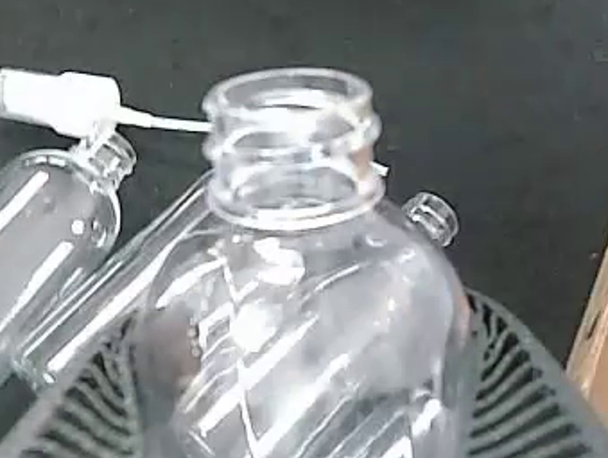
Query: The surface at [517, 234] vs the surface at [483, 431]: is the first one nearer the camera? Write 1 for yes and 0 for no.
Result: 0
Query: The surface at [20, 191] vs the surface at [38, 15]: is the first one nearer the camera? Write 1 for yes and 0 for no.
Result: 1
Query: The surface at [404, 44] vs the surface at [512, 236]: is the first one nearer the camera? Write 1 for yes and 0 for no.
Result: 0
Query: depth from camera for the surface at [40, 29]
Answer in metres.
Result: 0.368 meters
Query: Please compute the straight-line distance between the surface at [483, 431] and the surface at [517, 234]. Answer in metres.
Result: 0.220 meters
